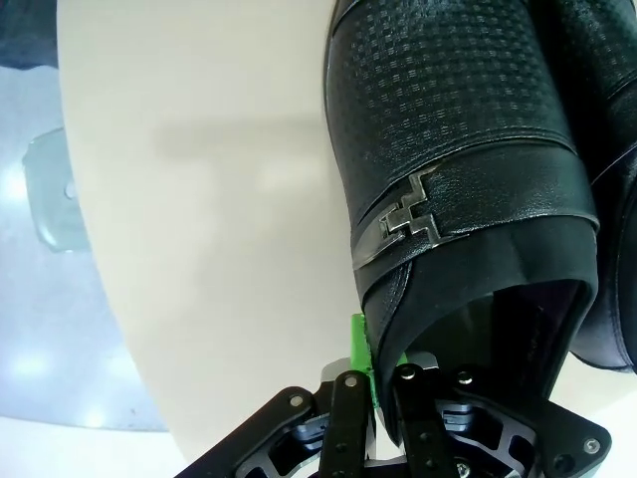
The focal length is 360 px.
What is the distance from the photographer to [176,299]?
18.3 cm

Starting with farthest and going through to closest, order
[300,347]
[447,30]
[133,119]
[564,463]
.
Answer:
[300,347]
[133,119]
[447,30]
[564,463]

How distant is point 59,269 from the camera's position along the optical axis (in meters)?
1.09

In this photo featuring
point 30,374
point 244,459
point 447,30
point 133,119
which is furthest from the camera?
point 30,374

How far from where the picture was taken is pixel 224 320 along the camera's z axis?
18.9 cm

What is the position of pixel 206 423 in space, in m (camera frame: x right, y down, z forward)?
(-0.076, 0.119, 0.213)

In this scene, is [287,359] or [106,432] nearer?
[287,359]

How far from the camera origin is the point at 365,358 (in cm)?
12.3

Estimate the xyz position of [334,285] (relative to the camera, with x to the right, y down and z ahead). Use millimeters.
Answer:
(8, 21, 187)

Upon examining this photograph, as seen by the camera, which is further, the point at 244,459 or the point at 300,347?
the point at 300,347

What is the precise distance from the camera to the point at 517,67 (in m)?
0.10

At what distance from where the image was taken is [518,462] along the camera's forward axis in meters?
0.08

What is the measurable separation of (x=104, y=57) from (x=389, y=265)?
0.16 metres

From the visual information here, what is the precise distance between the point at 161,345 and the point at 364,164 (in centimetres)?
15.3

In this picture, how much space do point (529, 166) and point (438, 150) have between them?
2.9 cm

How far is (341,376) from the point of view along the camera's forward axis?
11.2cm

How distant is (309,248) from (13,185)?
1.38 m

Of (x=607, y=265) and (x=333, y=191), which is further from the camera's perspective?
(x=333, y=191)

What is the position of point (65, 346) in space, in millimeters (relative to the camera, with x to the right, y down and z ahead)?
(-1057, 417, 1199)

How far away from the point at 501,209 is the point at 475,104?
0.120ft

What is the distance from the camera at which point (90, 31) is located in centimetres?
13.2

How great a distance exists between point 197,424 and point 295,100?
0.680ft

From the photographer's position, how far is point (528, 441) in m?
0.08
